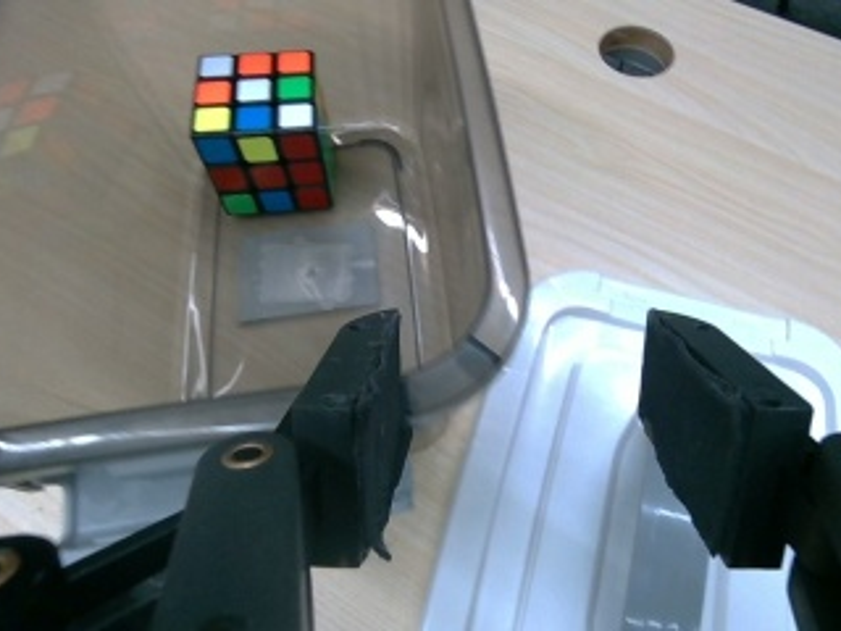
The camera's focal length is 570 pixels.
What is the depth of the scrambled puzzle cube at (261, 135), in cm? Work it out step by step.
Physical span ~ 7.7 cm
Edge pixels: (256, 52), (267, 212)
Span in the image = sqrt((267 - 256)**2 + (212 - 52)**2) = 160 px
Depth = focal length * physical span / span in the image = 570 * 7.7 / 160 = 27.4 cm
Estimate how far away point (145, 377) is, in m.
0.270
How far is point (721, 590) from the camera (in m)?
0.227
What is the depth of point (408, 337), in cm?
27.9
